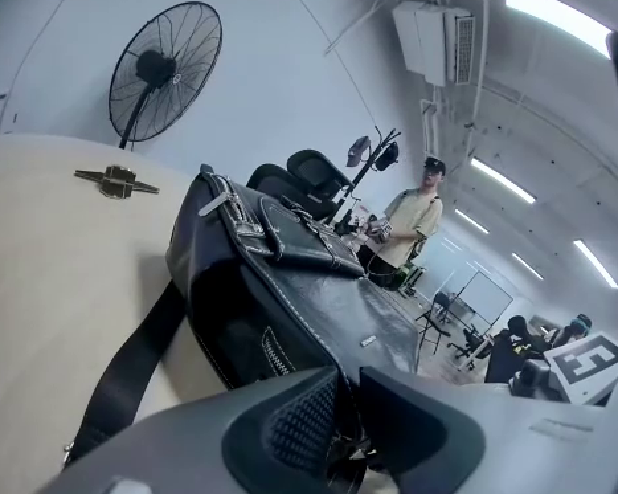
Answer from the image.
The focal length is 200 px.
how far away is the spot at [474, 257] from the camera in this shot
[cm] 357.3 centimetres
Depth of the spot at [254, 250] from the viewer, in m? 0.155 metres
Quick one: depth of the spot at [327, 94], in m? 1.740 metres
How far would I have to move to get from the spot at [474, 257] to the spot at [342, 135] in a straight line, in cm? 389.6 centimetres
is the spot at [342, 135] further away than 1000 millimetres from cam yes
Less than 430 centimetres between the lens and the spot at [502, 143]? yes
